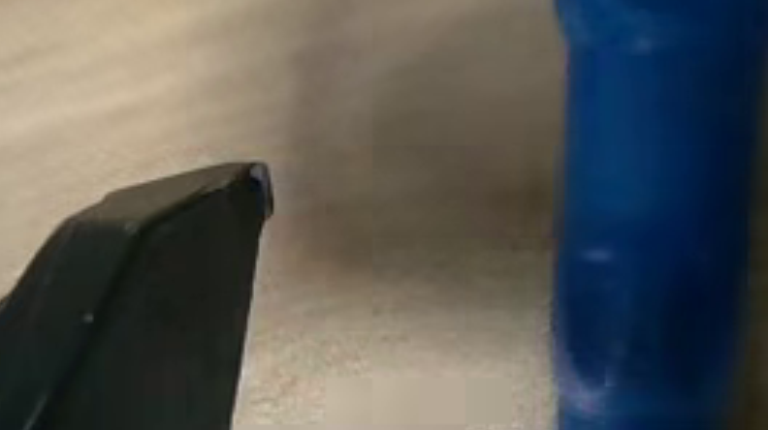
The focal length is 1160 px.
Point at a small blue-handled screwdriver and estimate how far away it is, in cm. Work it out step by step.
Pixel: (658, 248)
Edges: (565, 173), (751, 191)
Apparent size = sqrt((751 - 565)^2 + (191 - 173)^2) = 187 px
True size: about 1.6 cm
Depth = focal length * true size / apparent size = 1160 * 1.6 / 187 = 9.9 cm
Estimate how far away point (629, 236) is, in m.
0.10
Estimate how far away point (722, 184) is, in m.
0.10
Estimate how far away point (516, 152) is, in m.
0.11
